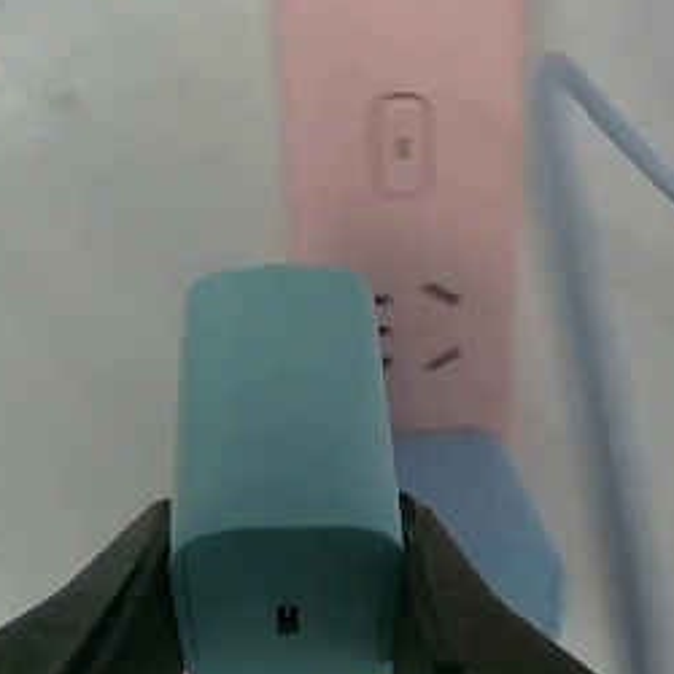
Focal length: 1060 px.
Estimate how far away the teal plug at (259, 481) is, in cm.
12.2
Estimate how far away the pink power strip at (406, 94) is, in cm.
19.4
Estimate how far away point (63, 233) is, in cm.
22.7
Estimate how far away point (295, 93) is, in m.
0.193
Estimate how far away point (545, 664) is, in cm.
8.9
